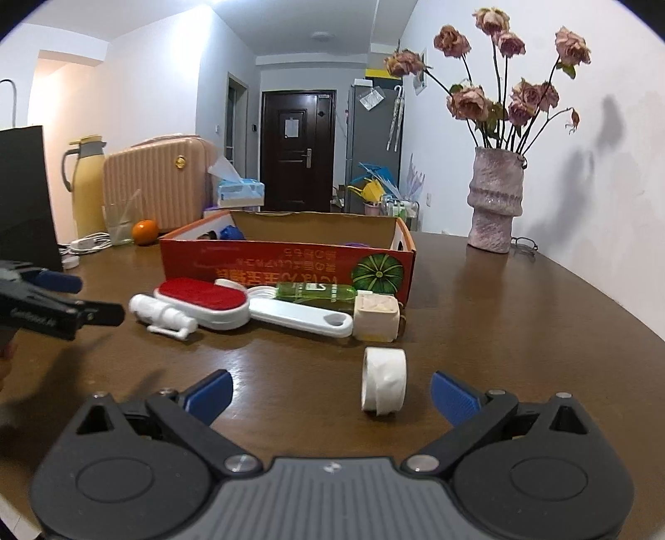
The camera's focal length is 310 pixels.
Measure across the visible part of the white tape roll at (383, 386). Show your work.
True size: about 4.5 cm
Edge pixels: (382, 415), (386, 347)
Apparent size = sqrt((386 - 382)^2 + (415 - 347)^2) = 68 px
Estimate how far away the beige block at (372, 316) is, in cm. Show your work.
True size: about 4.3 cm
Edge pixels: (353, 315), (399, 319)
Apparent size = sqrt((399 - 353)^2 + (319 - 315)^2) = 46 px
Distance from the camera = focal length * true size / apparent size = 310 * 4.3 / 46 = 29.0 cm
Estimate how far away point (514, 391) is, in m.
0.220
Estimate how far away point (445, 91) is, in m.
1.420
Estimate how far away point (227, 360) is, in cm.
25.2
